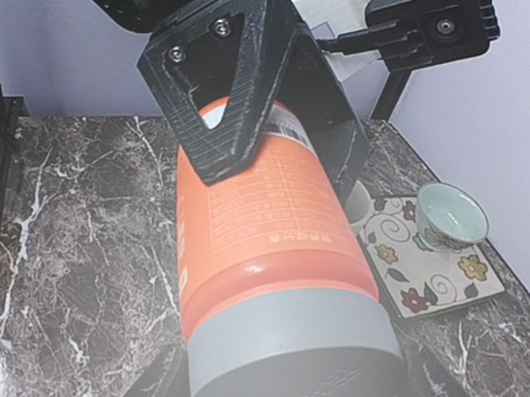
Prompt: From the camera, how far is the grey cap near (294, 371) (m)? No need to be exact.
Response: 0.07

